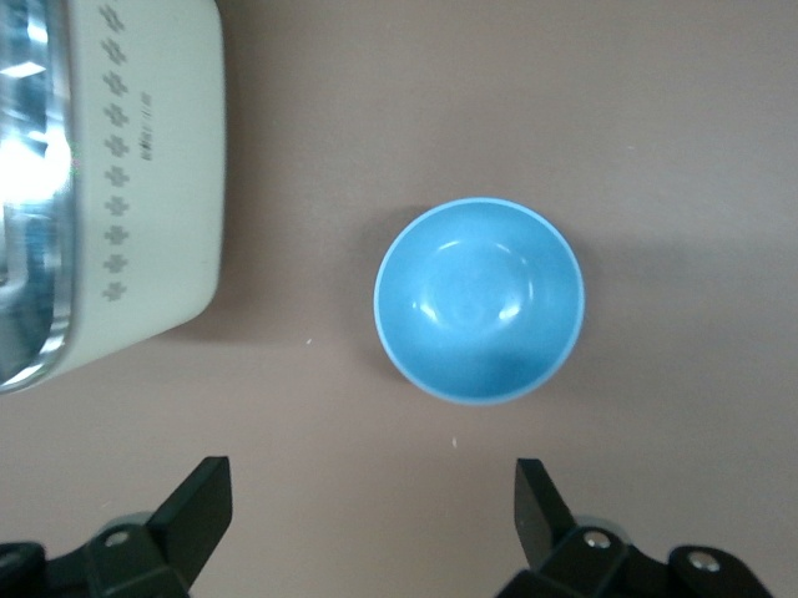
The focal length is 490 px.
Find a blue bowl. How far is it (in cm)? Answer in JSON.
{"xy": [480, 287], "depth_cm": 34.5}
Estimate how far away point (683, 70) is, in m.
0.338
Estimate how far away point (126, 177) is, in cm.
22.0
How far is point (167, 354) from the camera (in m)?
0.378
